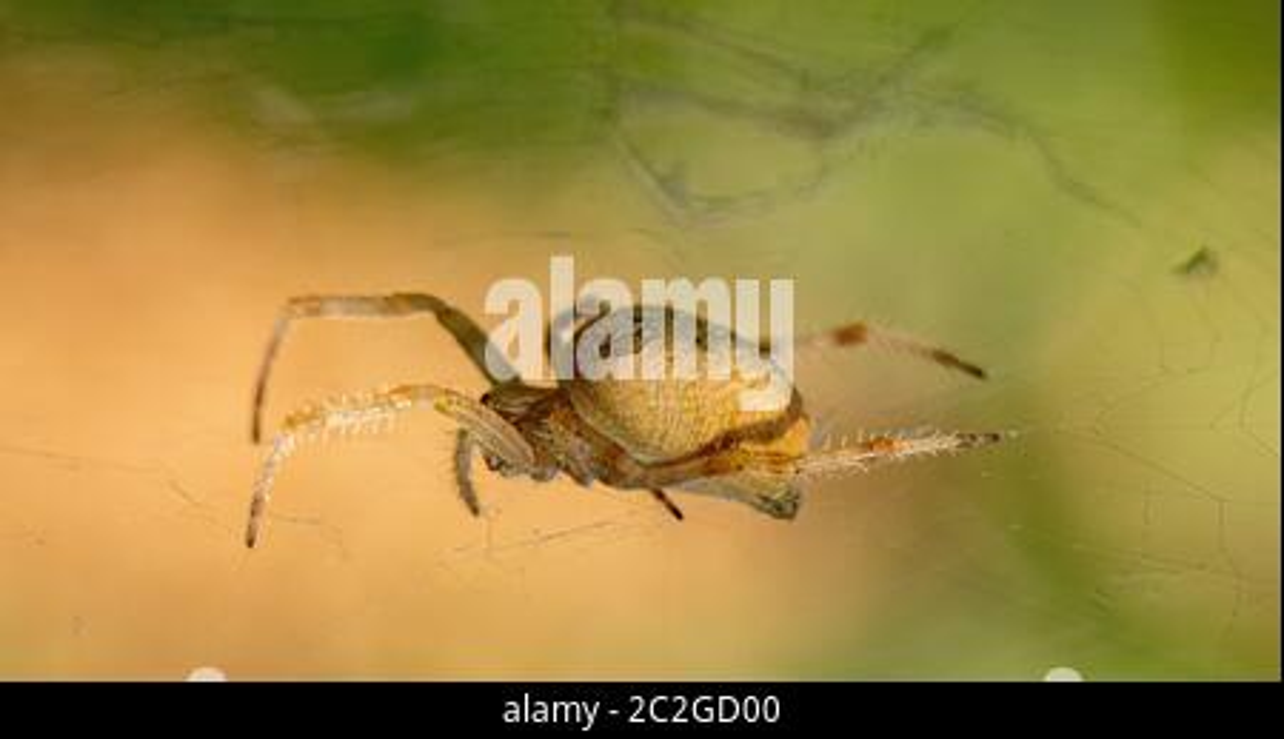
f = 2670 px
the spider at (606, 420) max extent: 2.1 centimeters
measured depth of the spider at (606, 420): 7.6 centimeters
